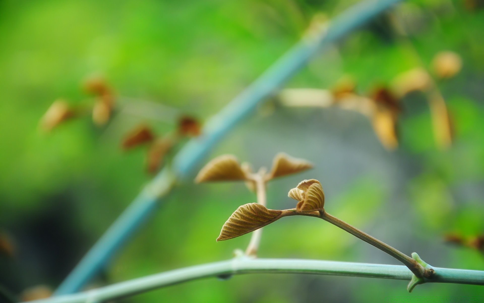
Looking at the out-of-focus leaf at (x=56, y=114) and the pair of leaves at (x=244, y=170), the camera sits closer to the pair of leaves.
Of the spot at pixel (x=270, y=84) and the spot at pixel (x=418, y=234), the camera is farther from the spot at pixel (x=418, y=234).
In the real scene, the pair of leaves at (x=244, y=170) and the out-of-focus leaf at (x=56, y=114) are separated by 0.15 metres, point to point.
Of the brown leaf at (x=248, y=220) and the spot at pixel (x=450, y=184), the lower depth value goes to the brown leaf at (x=248, y=220).
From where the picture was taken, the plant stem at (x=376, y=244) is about 0.14 metres away.
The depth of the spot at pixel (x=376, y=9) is 0.34 metres.
